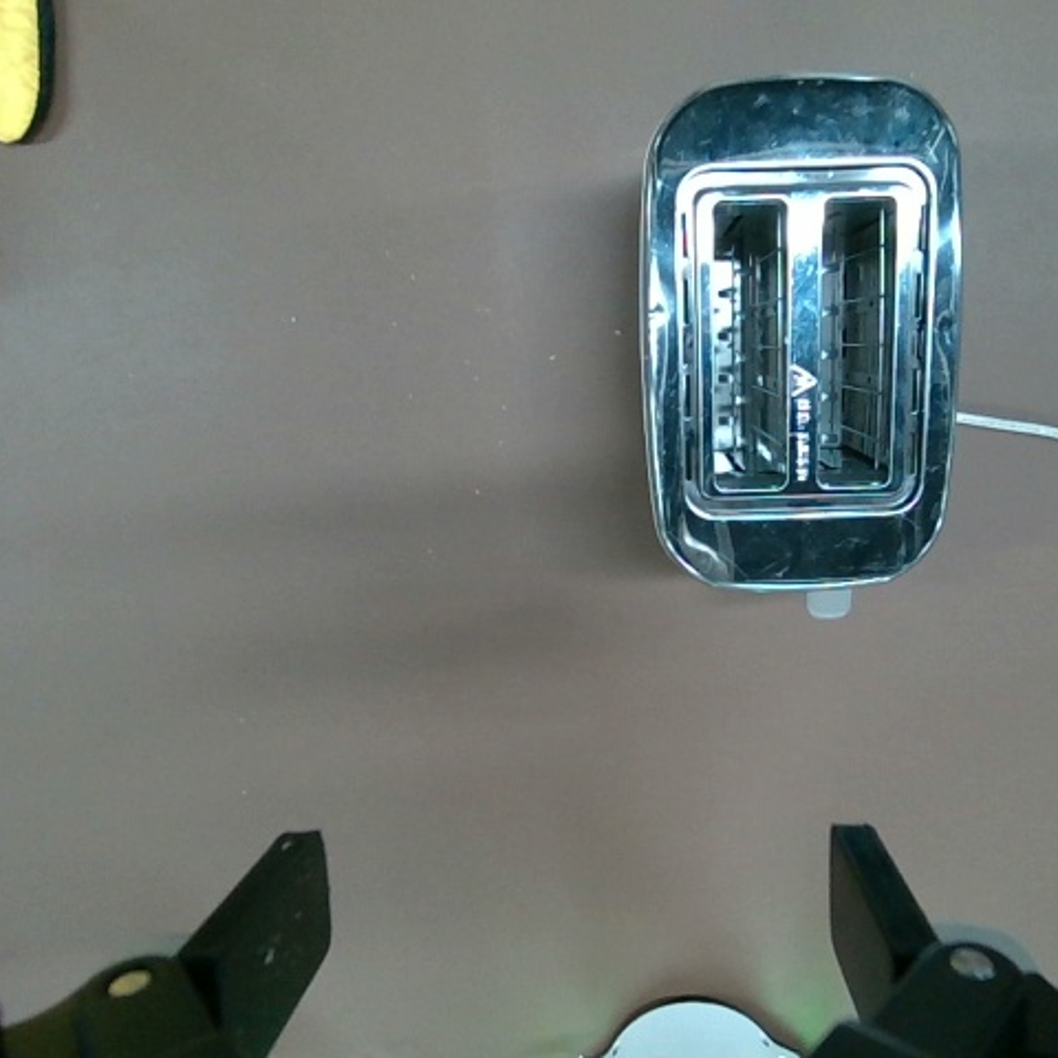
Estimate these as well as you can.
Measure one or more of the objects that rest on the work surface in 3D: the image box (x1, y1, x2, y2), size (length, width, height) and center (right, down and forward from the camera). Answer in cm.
- silver metal toaster: [641, 77, 961, 591], [24.2, 15.2, 18.3], [14.4, -10.7, 48.8] cm

